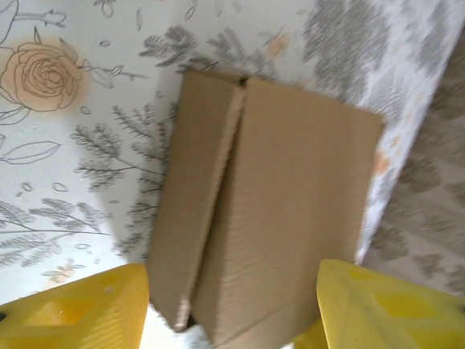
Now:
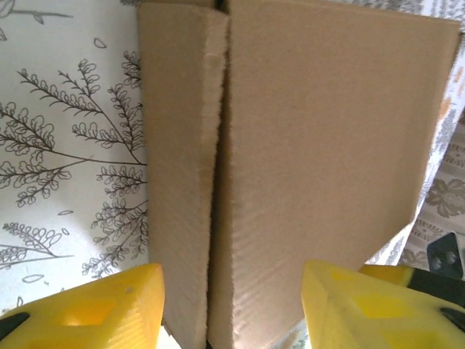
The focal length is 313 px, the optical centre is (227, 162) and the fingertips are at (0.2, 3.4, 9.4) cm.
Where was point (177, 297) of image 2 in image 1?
[171, 272]
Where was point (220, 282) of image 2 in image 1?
[212, 262]
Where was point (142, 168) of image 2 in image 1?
[164, 178]
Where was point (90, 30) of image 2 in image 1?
[155, 86]
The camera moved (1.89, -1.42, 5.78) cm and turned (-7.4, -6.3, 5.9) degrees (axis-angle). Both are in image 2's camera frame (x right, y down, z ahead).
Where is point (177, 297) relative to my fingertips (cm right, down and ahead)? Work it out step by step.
Same point in image 1: (171, 272)
Lens distortion: small
Without the rotation = (171, 272) rotated by (7.4, 6.3, -5.9) degrees = (216, 231)
Disparity in y = 231 - 297 = -66 px
Pixels from centre = 231 - 162 = 69 px
Depth = (focal length * move down - pixels from centre * move ahead) / disparity = (313 * (-1.42) - 69 * 5.78) / (-66) = (-444.46 - 398.82) / (-66) = -843.28 / (-66) = 12.8 cm
Right of the camera = (x - centre x) * depth / focal length = (177 - 227) * 12.8 / 313 = -2.0 cm
Down from the camera = (y - centre y) * depth / focal length = (297 - 162) * 12.8 / 313 = 5.5 cm
Offset = (right, down, depth) - fingertips = (-2.0, 5.5, 12.8) - (0.2, 3.4, 9.4) = (-2.2, 2.1, 3.4) cm
If I closed now, would that point be between the fingertips? no
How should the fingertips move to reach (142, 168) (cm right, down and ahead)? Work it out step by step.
Same point in image 1: (164, 178)
Lens distortion: small
Without the rotation = (164, 178) rotated by (7.4, 6.3, -5.9) degrees = (199, 142)
Disparity in x = 199 - 142 = 57 px
Pixels from centre = 199 - 227 = -28 px
Depth = (focal length * move right - pixels from centre * move ahead) / disparity = (313 * 1.89 - (-28) * 5.78) / 57 = (591.57 - (-161.84)) / 57 = 753.41 / 57 = 13.2 cm
Right of the camera = (x - centre x) * depth / focal length = (142 - 227) * 13.2 / 313 = -3.6 cm
Down from the camera = (y - centre y) * depth / focal length = (168 - 162) * 13.2 / 313 = 0.3 cm
Offset = (right, down, depth) - fingertips = (-3.6, 0.3, 13.2) - (0.2, 3.4, 9.4) = (-3.8, -3.1, 3.8) cm
If I closed now, would that point be between the fingertips? no
